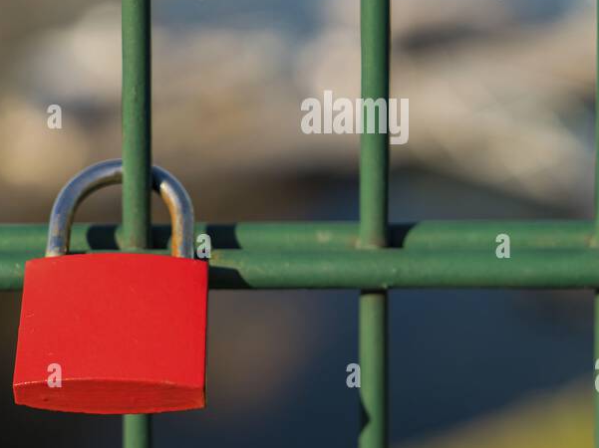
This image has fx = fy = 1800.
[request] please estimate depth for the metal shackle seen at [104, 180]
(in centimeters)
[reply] 39.8
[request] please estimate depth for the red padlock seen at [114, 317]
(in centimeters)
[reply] 37.5
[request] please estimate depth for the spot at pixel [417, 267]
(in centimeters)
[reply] 39.7
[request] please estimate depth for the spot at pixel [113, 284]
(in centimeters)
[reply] 37.7
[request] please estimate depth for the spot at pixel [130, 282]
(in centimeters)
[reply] 37.7
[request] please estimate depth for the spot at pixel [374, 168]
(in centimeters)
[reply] 39.9
